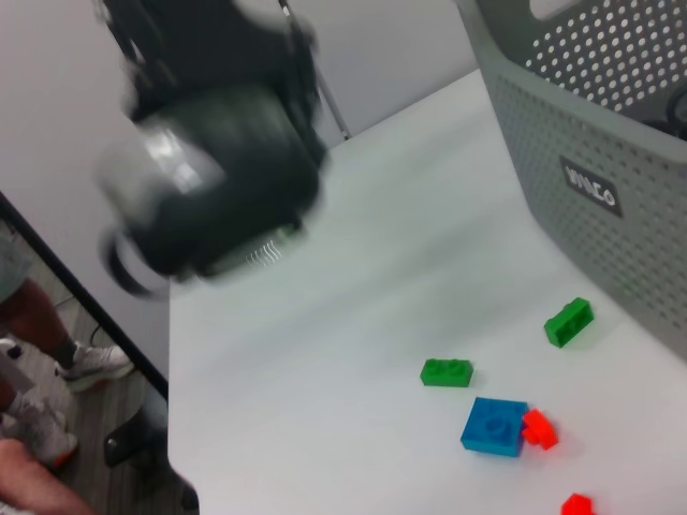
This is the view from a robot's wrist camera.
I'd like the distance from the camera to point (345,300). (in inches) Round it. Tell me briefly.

From the lens, point (345,300) is about 22 inches away.

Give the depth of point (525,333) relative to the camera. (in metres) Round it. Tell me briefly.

Looking through the camera, point (525,333) is about 0.43 metres away.

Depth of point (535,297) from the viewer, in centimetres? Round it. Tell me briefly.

From the lens, point (535,297) is about 45 centimetres away.

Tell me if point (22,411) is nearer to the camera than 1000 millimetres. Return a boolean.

false

